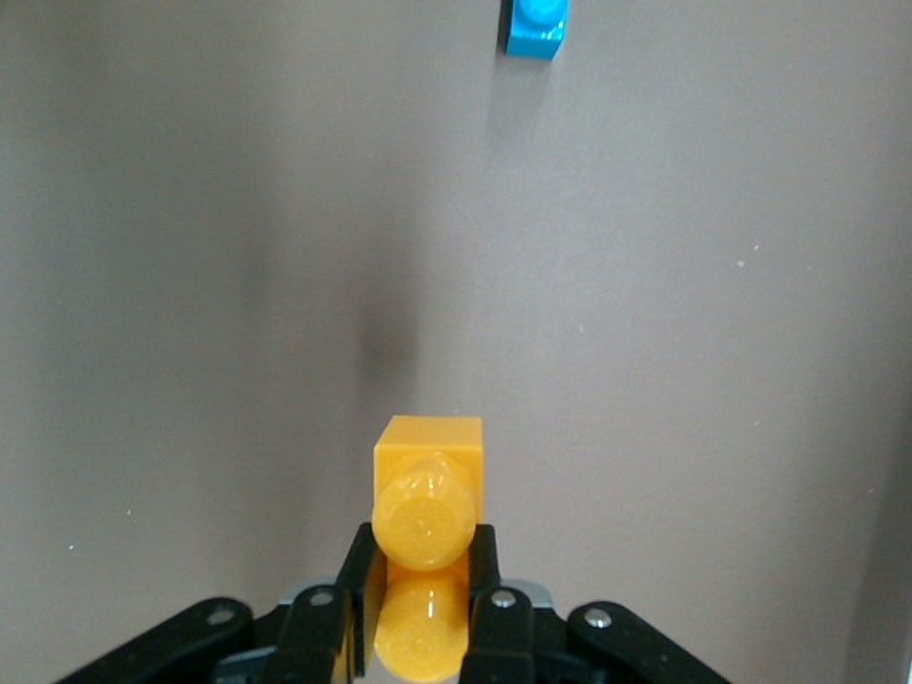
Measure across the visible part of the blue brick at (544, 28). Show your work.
Real size ≈ 3.1 cm
Opposite edges: (511, 25), (565, 30)
Size in pixels = sqrt((565 - 511)^2 + (30 - 25)^2) = 54 px
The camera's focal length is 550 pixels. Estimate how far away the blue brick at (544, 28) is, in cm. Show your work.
Depth = focal length * real size / size in pixels = 550 * 3.1 / 54 = 31.6 cm
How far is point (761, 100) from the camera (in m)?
0.354
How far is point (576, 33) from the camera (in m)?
0.348
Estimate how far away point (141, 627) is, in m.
0.439
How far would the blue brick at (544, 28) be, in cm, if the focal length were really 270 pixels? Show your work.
Depth = focal length * real size / size in pixels = 270 * 3.1 / 54 = 15.5 cm
